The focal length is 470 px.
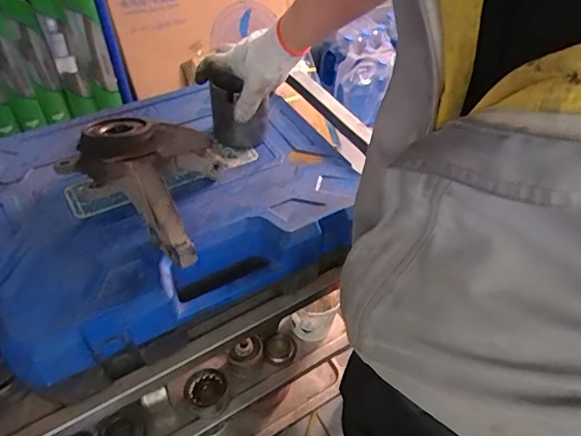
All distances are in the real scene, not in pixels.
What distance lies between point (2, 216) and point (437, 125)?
2.004 feet

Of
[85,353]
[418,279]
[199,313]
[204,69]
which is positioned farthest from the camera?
[204,69]

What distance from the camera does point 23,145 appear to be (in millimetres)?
766

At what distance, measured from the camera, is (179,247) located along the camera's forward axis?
0.557 metres

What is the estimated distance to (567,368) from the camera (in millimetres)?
256

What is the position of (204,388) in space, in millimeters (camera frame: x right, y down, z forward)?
(-163, 326, 892)

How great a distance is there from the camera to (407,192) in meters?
0.276

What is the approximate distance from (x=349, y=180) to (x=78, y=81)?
1.231 meters

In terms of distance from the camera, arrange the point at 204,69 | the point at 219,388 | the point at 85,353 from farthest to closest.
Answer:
the point at 219,388, the point at 204,69, the point at 85,353

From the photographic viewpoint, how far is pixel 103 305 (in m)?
0.550

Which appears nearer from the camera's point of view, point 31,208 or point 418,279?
point 418,279

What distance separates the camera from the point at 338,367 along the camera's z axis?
1195 millimetres

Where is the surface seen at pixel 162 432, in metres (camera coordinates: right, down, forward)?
(-0.243, 0.409, 0.890)

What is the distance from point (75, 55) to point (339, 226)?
1.232 m

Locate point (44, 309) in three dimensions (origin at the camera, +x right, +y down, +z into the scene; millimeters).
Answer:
(-278, 105, 546)

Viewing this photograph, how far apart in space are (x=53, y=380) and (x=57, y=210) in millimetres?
233

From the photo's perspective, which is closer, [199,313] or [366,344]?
[366,344]

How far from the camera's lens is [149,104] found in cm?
83.0

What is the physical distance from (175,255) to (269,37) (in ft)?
0.985

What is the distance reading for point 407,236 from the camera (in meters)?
0.307

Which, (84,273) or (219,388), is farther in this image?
(219,388)

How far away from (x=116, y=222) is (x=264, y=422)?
28.09 inches

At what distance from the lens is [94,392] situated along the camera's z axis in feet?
1.999
